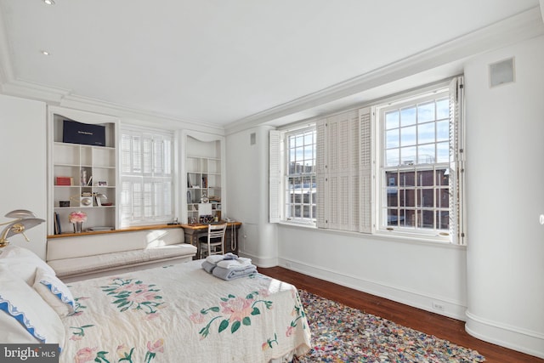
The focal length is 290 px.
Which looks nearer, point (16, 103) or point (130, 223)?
point (16, 103)

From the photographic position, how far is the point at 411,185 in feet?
12.0

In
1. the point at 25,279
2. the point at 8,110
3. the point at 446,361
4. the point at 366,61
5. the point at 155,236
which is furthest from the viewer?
the point at 155,236

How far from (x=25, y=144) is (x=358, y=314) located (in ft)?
15.3

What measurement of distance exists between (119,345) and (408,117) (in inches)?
147

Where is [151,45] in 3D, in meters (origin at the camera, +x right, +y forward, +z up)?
(-1.15, 2.77, 1.30)

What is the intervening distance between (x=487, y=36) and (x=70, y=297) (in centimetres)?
391

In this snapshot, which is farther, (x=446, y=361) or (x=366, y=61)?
(x=366, y=61)

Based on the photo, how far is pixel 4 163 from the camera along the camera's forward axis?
3.70 m

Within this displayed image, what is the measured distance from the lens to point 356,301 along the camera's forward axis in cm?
363

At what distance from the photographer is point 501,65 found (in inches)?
102

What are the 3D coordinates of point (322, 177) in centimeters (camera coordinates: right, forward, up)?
(81, 464, 7)

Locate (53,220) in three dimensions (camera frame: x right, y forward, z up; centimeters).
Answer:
(-316, 422, -57)

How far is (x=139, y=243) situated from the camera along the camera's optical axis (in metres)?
4.81

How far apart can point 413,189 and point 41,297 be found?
373 cm

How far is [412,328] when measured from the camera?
2889mm

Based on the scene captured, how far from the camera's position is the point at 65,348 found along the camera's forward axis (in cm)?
156

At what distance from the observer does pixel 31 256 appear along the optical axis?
7.34ft

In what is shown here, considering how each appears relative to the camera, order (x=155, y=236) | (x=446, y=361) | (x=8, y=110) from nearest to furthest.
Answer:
(x=446, y=361) → (x=8, y=110) → (x=155, y=236)

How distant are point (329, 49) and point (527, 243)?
245 cm

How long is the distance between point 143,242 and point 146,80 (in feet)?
8.69

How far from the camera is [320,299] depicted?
3652 millimetres

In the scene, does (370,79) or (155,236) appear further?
(155,236)
